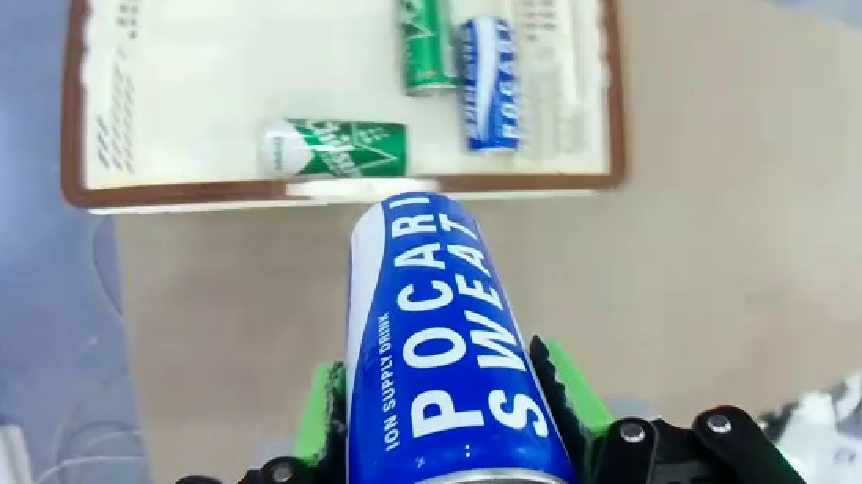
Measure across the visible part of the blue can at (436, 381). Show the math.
Actual size: about 4.5 cm
Edge pixels: (348, 384), (535, 379)
Size in pixels = sqrt((535 - 348)^2 + (384 - 379)^2) = 187 px
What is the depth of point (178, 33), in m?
0.486
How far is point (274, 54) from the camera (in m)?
0.516
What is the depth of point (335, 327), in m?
0.542
